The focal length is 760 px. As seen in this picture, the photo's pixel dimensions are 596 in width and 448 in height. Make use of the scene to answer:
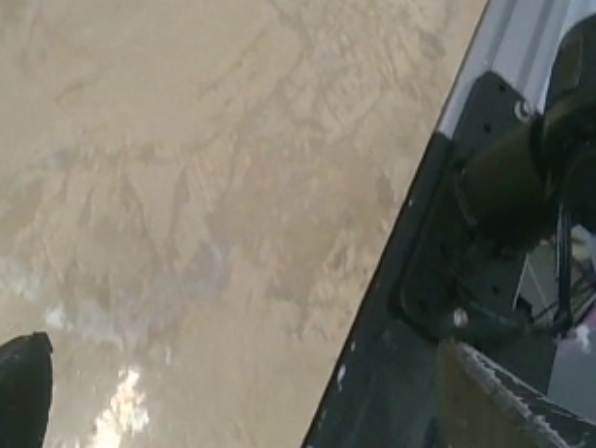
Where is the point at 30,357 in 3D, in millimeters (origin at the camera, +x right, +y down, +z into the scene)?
(-49, 24, 136)

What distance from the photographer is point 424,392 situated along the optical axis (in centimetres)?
38.3

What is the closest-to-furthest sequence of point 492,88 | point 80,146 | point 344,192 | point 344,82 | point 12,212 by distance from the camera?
point 12,212 → point 80,146 → point 344,192 → point 344,82 → point 492,88

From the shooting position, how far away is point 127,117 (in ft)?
1.153

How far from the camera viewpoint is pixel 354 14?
0.465m

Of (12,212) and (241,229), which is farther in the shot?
(241,229)

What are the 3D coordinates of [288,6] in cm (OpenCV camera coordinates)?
(-0.6, -12.4, 43.5)

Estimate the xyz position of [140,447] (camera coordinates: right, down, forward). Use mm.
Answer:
(-63, 90, 301)

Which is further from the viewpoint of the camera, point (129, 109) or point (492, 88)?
point (492, 88)

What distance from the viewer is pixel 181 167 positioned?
1.175ft

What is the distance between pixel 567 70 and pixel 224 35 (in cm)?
17.4

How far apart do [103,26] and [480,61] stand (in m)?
0.264

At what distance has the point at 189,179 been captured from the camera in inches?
14.09

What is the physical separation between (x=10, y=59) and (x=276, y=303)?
0.534ft

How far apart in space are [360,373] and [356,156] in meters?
0.123

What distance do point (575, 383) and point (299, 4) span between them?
273 millimetres

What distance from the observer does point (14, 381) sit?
12.8 cm

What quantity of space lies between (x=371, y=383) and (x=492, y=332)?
86 millimetres

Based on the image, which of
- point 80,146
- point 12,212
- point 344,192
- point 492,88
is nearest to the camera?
point 12,212

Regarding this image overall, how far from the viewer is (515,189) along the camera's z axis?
402mm

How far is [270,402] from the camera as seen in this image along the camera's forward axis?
0.340 m

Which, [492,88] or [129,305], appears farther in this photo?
[492,88]

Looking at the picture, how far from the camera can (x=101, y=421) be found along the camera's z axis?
11.65 inches
